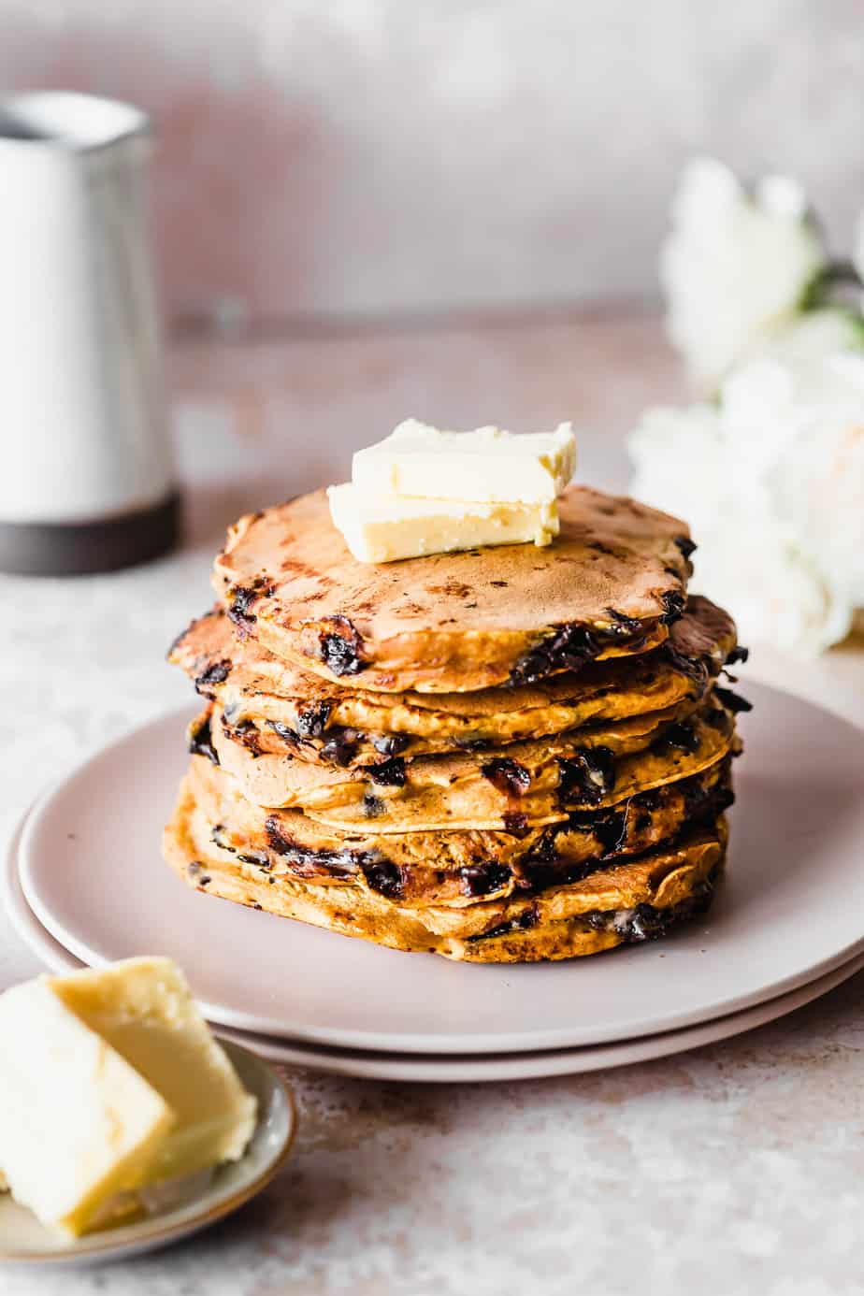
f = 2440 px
How far off is the spot at (663, 465) from whoever took this picture? Round it.
=> 80 centimeters
How far is the golden brown pancake at pixel (442, 717) from me, looking through this camera? Round it.
=> 52 centimeters
Where along the depth axis is the stack of pancakes, counting from the camera? Round it.
=> 52 centimeters
What's the distance from my viewpoint to the pat of butter at pixel (468, 463)? Round it.
=> 55 centimeters
In this picture, how far from the camera is the top pancake at pixel (454, 595)? Round it.
=> 53 centimeters
